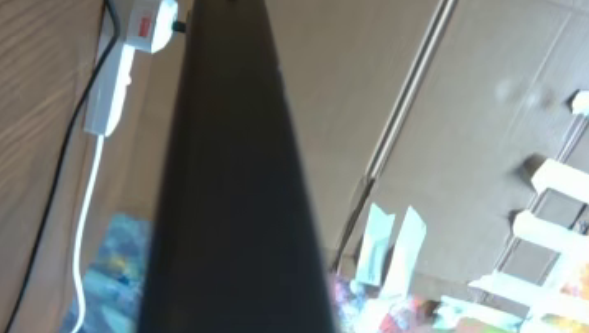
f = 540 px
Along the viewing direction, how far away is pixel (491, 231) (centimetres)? 109 cm
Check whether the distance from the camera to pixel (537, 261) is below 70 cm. no
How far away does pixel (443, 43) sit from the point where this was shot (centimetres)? 91 cm
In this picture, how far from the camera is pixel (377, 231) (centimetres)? 107 cm
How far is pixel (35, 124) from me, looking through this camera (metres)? 0.35 m
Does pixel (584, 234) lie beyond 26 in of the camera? yes
